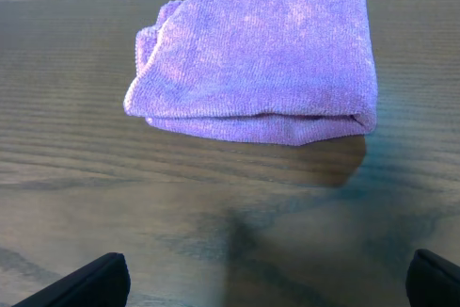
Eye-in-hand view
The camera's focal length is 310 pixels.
the move, not forward, that aims the claw at the cloth @ (x=256, y=73)?
Answer:
0.1 inches to the left, then 1.5 inches up
Is the cloth @ (x=256, y=73) still farther away than 2.1 inches along the line the tool tip is pointing? True or false?
Answer:
true
